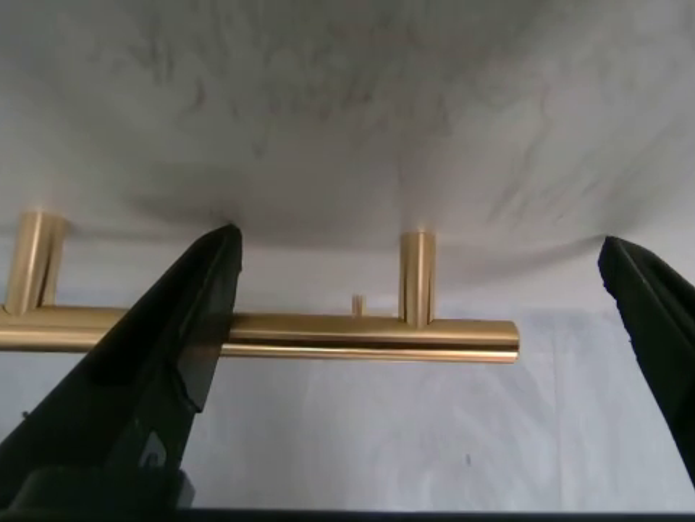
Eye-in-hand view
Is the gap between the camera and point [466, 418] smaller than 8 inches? no
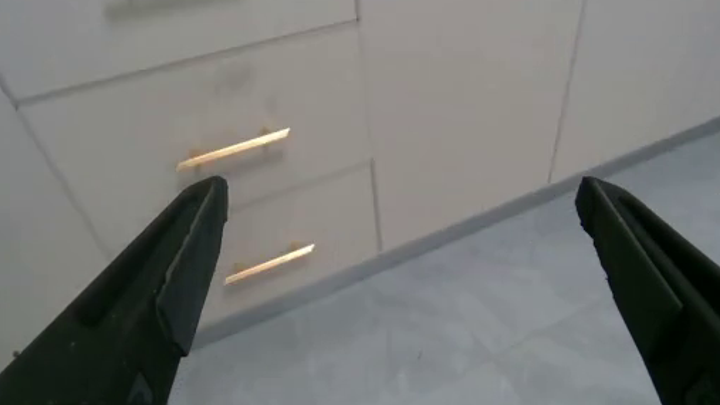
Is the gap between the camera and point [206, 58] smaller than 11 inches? no
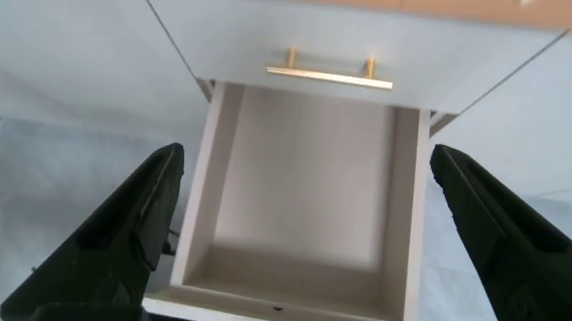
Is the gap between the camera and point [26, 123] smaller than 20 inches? no
